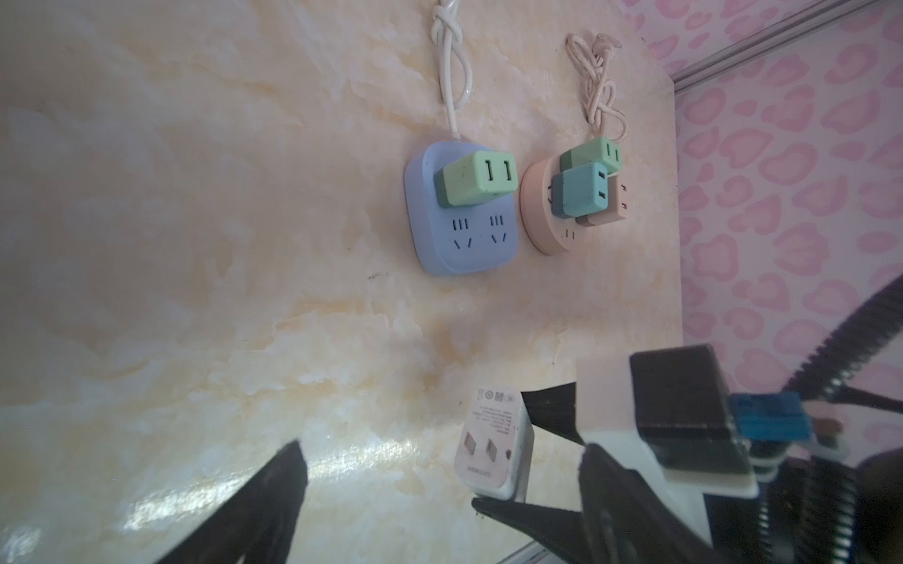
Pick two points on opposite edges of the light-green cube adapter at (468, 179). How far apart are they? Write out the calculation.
True size: about 5.7 cm
Edge pixels: (435, 186), (516, 170)
Size in pixels = sqrt((516 - 435)^2 + (186 - 170)^2) = 83 px
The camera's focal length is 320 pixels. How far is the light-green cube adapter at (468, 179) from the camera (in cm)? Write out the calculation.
Depth = focal length * true size / size in pixels = 320 * 5.7 / 83 = 22.0 cm
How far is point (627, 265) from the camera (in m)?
0.493
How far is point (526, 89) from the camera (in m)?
0.359
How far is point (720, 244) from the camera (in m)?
0.643
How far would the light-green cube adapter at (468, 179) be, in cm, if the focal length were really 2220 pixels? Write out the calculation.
Depth = focal length * true size / size in pixels = 2220 * 5.7 / 83 = 152.5 cm
